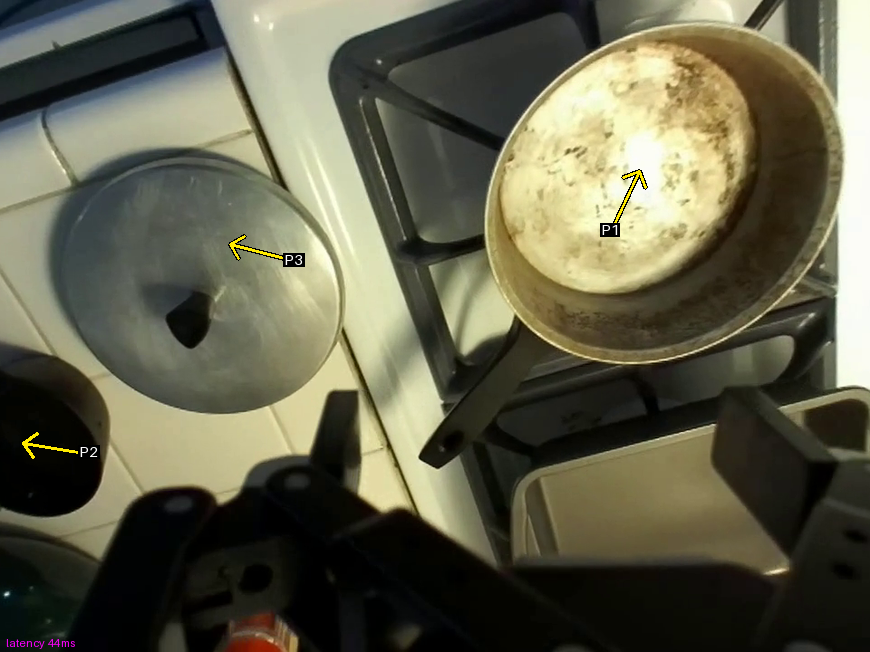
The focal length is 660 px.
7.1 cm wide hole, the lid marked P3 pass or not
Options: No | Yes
No
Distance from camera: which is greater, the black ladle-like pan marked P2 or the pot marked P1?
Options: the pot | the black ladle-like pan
the black ladle-like pan
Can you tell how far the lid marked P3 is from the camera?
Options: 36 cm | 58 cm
36 cm
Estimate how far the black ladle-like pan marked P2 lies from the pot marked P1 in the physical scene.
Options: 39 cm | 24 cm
39 cm
